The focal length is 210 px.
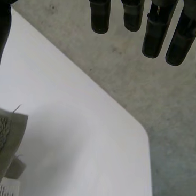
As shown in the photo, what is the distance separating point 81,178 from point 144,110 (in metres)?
0.377

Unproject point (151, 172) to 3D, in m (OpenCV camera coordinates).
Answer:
(0.181, 0.250, 0.702)

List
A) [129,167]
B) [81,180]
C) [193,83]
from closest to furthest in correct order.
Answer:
[81,180], [129,167], [193,83]

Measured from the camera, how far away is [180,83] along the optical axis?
1.917 ft

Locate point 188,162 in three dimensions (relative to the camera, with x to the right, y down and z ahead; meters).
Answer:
(0.287, 0.207, 0.664)

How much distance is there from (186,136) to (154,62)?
248mm

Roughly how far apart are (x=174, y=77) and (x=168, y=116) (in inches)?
4.64

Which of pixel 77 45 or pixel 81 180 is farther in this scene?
pixel 77 45

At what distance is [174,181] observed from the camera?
698mm

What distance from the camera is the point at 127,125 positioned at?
0.561m

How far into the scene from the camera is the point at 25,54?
1.595 feet

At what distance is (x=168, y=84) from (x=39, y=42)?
1.201ft

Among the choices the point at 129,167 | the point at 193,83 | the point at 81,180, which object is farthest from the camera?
the point at 193,83

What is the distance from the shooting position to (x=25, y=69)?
454 millimetres

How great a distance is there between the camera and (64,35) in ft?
1.954

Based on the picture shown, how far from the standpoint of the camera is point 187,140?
63.8 cm

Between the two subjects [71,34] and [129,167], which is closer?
[129,167]

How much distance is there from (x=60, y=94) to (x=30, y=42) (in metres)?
0.165

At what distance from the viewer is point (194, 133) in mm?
627

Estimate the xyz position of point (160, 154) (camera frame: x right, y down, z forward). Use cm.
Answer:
(19.9, 18.0, 67.1)

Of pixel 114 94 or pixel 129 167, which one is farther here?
pixel 114 94

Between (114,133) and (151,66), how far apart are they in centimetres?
22.5

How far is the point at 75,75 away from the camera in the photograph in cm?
57.4
